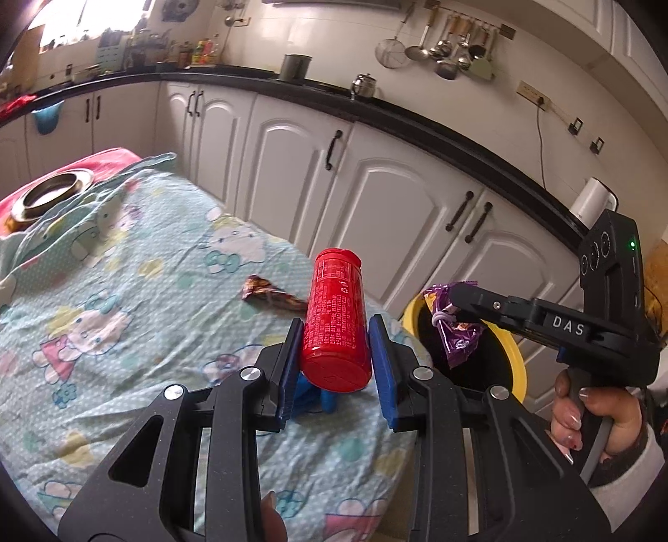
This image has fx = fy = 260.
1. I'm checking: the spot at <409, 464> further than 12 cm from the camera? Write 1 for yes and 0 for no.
1
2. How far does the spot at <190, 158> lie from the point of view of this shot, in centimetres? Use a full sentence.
From the viewpoint of this photo, the spot at <190, 158> is 106.2 cm away.
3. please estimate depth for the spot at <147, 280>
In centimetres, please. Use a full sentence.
The range from the camera to the spot at <147, 280> is 22.1 cm.
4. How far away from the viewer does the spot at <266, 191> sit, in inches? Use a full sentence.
The spot at <266, 191> sits 36.2 in from the camera.
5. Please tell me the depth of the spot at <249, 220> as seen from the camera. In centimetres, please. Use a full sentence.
The z-distance from the camera to the spot at <249, 220> is 103.5 cm.
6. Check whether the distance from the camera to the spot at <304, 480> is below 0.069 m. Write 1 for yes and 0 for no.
0
